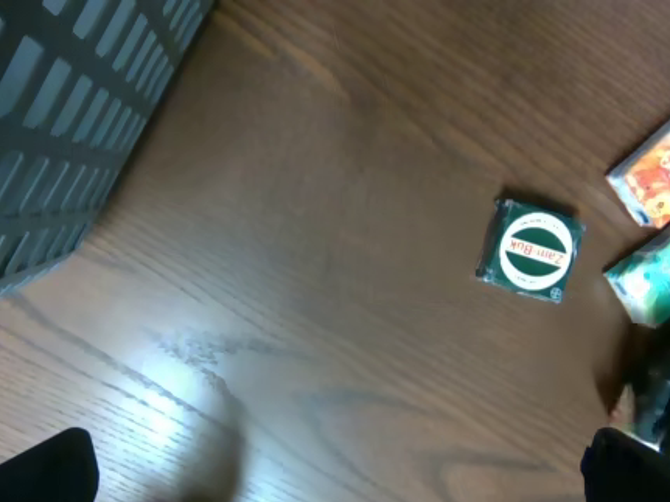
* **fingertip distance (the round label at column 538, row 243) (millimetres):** 311
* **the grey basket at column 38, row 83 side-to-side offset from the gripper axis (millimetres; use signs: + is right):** -103
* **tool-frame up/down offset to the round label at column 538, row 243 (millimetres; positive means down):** 63
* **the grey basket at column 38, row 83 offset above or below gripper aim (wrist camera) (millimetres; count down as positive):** -58
